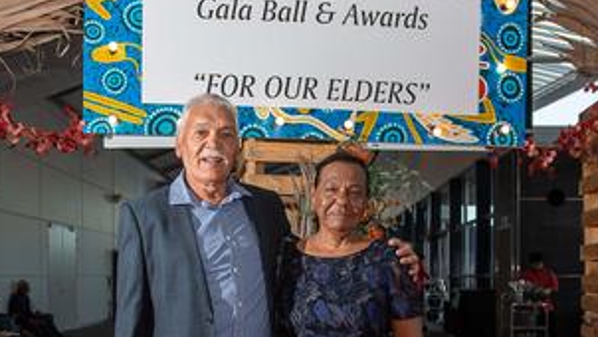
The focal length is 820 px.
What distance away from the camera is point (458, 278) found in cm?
1722

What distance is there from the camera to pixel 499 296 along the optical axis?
1212 centimetres

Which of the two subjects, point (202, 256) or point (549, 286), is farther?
point (549, 286)

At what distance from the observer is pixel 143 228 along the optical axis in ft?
6.59

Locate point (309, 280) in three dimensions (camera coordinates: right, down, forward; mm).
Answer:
(28, 287, 2080)

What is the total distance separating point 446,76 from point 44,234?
11.7 meters

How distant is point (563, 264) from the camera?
12026mm

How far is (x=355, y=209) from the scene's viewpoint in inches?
82.8

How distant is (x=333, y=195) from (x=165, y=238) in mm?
440

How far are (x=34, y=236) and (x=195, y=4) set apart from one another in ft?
36.1

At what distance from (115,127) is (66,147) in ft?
1.13

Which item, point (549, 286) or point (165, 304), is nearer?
point (165, 304)

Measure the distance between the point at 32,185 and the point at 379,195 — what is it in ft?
35.7

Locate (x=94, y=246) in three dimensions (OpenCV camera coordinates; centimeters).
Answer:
(-454, 173, 1789)

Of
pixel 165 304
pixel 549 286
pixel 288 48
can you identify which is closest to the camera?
pixel 165 304

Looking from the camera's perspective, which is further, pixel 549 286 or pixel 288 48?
pixel 549 286

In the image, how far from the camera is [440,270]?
1981cm

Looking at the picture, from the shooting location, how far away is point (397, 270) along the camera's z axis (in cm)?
208

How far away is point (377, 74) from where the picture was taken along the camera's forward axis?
3.57 m

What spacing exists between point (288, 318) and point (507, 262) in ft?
35.5

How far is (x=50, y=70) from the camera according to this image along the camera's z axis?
11.5 metres

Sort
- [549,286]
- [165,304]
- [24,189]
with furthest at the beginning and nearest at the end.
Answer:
[24,189]
[549,286]
[165,304]

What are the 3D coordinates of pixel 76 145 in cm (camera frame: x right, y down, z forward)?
(-100, -10, 364)
